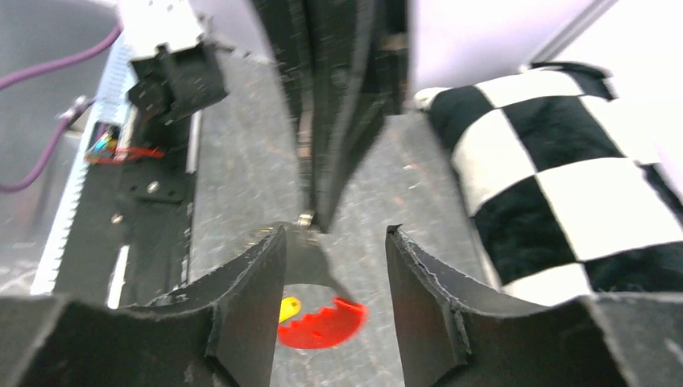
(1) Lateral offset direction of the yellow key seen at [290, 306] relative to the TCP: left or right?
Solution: left
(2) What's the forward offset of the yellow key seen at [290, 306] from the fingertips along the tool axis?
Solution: 7.8 cm
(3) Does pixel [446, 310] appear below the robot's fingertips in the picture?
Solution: yes
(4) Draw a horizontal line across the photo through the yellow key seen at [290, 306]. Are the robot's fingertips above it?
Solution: yes
